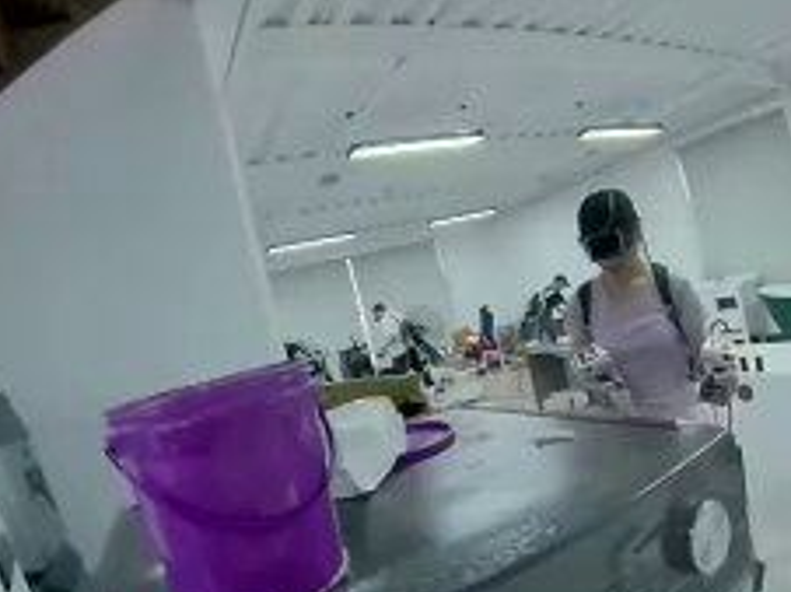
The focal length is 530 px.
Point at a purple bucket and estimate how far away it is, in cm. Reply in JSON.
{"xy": [232, 485], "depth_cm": 33.4}
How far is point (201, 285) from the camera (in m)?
1.79
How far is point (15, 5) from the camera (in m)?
1.28
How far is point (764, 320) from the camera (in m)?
4.65
